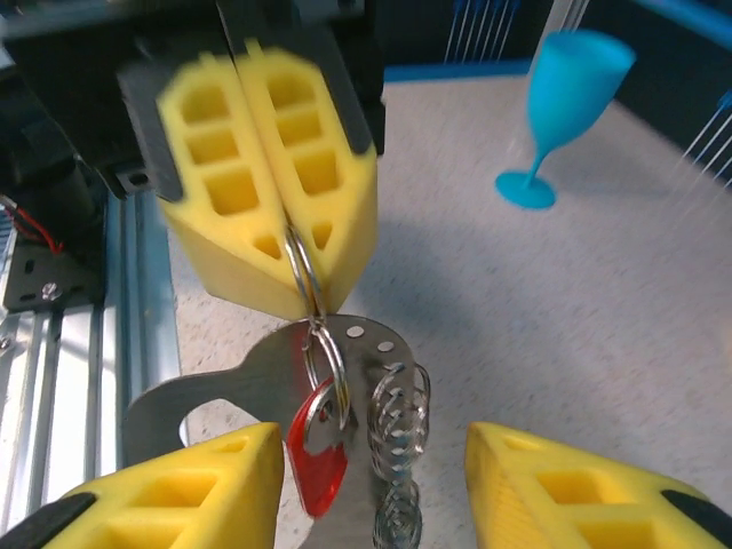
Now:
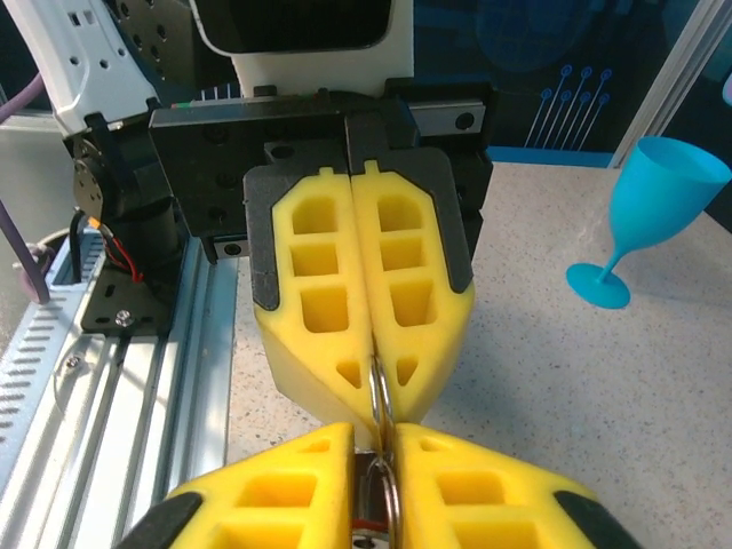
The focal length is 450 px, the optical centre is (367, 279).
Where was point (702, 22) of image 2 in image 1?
out of view
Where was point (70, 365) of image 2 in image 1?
[1, 347]
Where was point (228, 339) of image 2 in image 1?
[168, 295]
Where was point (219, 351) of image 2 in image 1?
[161, 309]
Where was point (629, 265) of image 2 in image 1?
[553, 167]
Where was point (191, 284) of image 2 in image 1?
[118, 247]
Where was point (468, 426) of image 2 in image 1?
[416, 337]
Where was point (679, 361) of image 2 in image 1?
[604, 249]
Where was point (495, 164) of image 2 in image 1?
[416, 83]
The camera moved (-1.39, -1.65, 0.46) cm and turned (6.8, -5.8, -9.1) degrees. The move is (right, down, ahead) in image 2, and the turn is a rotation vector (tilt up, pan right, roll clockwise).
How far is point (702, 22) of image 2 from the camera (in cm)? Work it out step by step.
Match in image 1: out of view, so can't triangulate
Depth by eye: about 67.4 cm
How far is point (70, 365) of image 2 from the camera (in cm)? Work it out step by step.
Match in image 1: (1, 347)
Lens distortion: small
Corrected for the turn = (1, 347) rotated by (-6.8, 5.8, 9.1) degrees = (56, 343)
Shift in y = 343 - 365 = -22 px
Pixels from centre = 343 - 279 = 64 px
Depth = (focal length * move down - pixels from centre * move ahead) / shift = (450 * (-1.65) - 64 * 0.46) / (-22) = (-742.5 - 29.44) / (-22) = -771.94 / (-22) = 35.1 cm
